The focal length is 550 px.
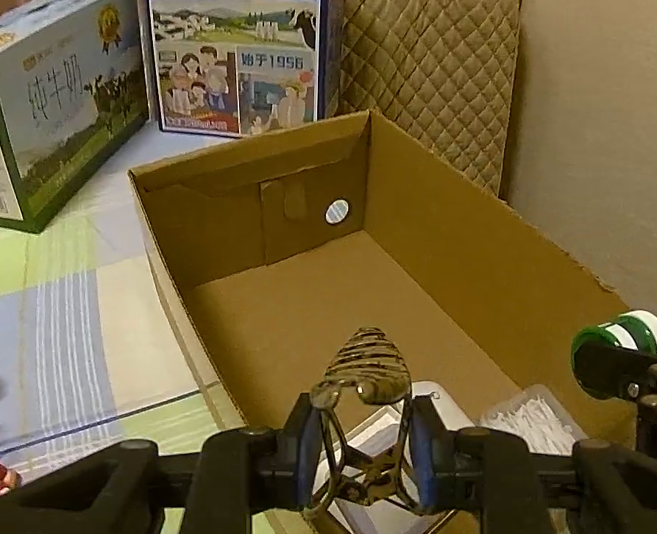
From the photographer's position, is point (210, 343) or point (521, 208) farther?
point (521, 208)

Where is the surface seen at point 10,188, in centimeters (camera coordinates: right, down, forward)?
(-33.3, -8.2, 50.1)

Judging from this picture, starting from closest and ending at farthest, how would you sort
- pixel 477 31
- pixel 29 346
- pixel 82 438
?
pixel 82 438
pixel 29 346
pixel 477 31

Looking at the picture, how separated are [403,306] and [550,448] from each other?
0.183 metres

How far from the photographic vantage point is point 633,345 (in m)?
0.184

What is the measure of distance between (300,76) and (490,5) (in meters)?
0.380

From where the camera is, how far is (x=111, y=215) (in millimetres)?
563

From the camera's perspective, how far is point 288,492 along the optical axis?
10.0cm

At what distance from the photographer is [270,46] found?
1.961 feet

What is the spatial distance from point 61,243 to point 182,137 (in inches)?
9.28

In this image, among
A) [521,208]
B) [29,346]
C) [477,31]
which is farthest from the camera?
[521,208]

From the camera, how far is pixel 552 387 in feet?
1.187

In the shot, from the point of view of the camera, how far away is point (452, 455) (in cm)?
10.0

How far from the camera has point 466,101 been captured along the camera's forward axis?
0.856 meters

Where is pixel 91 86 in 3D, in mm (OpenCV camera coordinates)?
(-279, -210, 577)

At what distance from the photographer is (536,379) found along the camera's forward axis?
37.6cm

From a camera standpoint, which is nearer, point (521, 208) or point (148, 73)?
point (148, 73)

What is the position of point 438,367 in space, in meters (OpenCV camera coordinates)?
(0.085, 0.078, 0.418)

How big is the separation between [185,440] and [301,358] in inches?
4.39

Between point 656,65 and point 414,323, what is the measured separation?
0.589 metres

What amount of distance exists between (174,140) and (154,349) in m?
0.353

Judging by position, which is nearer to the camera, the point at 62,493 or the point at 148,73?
the point at 62,493

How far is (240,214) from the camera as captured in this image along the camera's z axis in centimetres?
45.7
